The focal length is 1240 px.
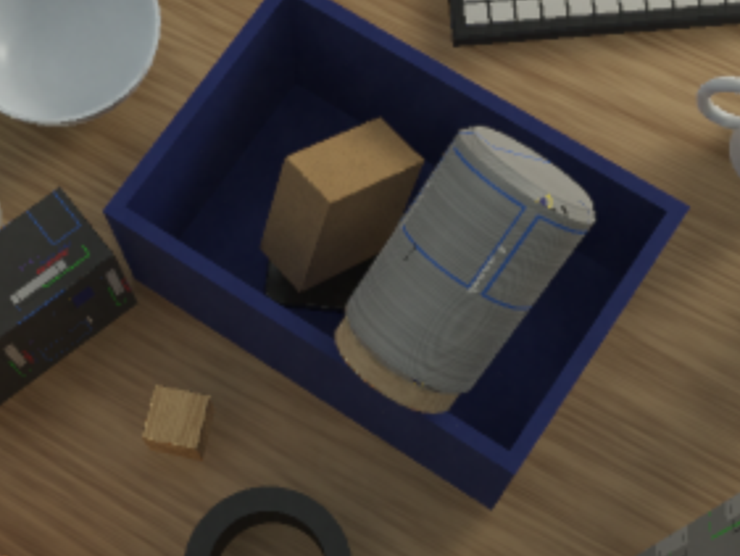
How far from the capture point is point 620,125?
930 mm

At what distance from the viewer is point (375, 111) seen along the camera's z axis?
898 mm

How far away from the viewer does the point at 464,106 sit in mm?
815

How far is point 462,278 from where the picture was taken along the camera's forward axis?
674mm

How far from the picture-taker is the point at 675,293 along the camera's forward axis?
885 mm
